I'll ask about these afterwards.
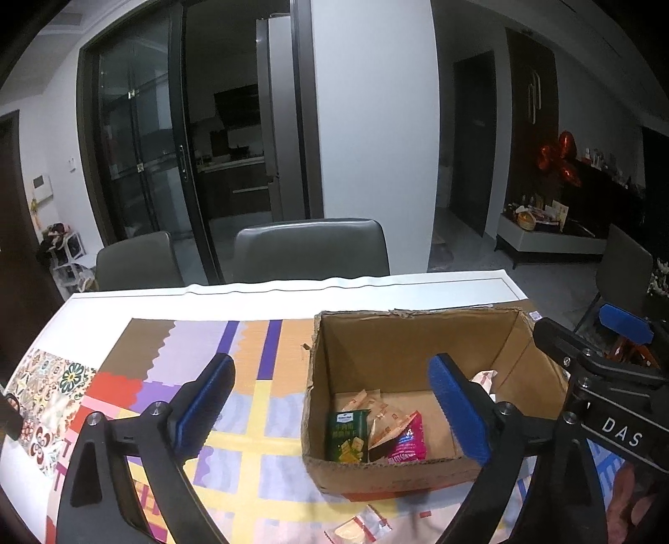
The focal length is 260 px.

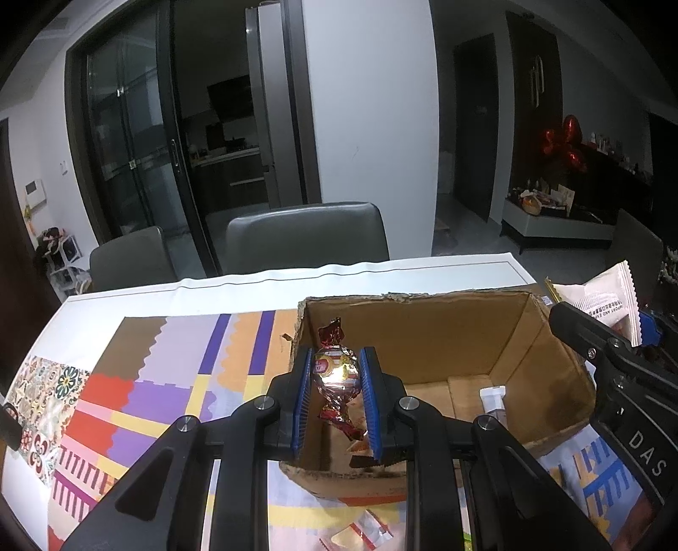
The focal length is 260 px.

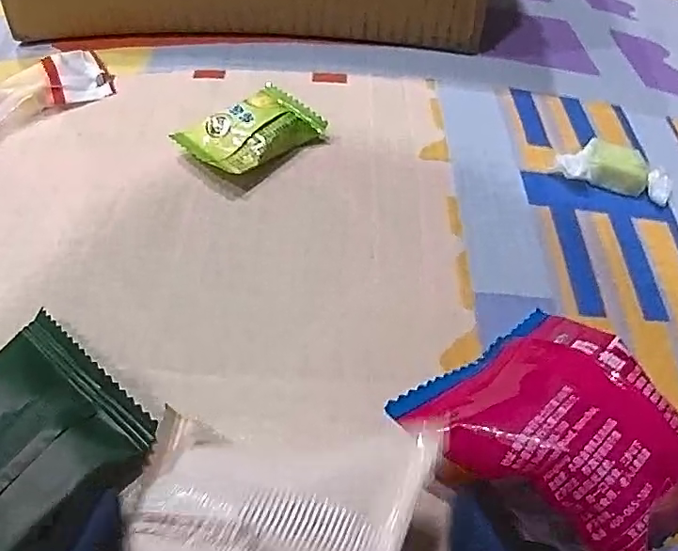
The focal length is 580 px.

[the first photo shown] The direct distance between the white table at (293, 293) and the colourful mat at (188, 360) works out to 25.8cm.
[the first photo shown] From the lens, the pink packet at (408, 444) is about 23.0cm away.
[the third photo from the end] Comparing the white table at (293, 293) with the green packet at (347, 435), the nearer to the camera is the green packet.
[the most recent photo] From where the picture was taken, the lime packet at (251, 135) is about 18.7cm away.
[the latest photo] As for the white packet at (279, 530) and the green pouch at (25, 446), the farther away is the green pouch.
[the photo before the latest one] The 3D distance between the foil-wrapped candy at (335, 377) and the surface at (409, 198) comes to 128.8cm.
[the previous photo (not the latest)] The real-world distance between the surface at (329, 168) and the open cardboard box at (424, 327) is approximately 108.3cm.
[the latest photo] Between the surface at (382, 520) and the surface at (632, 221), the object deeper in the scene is the surface at (632, 221).
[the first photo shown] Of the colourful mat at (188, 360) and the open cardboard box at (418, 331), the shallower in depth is the open cardboard box.
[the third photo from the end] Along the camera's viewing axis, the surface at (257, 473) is 23.8cm out.
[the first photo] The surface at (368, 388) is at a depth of 31.8cm.
